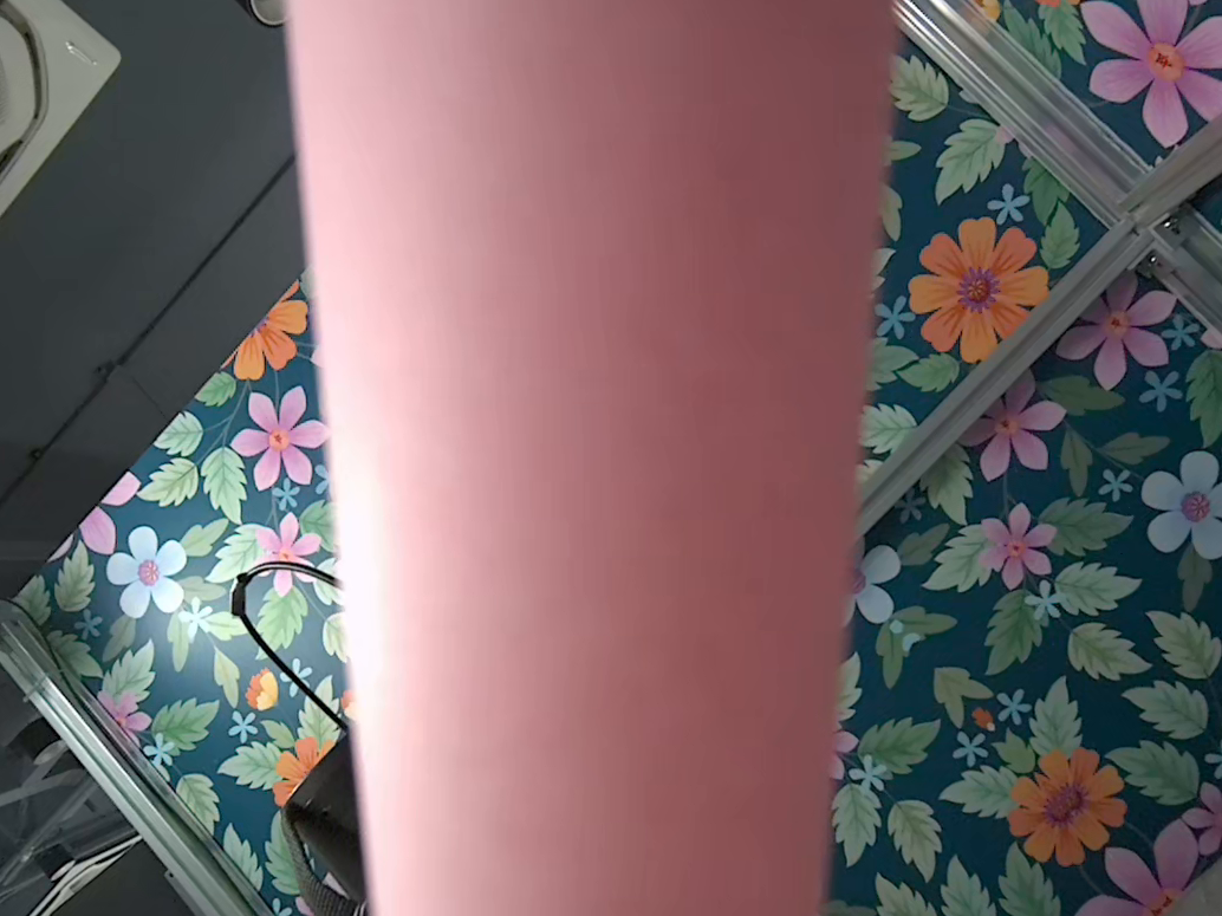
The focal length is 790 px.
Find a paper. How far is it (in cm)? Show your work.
Pixel: (595, 614)
Edges: (345, 586), (850, 586)
Size in the image = 850 - 345 = 505 px
Real size ~ 3.8 cm
Distance from the camera = focal length * real size / size in the image = 790 * 3.8 / 505 = 5.9 cm
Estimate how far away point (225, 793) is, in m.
0.825
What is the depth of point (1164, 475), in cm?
71.2
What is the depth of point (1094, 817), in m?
0.723
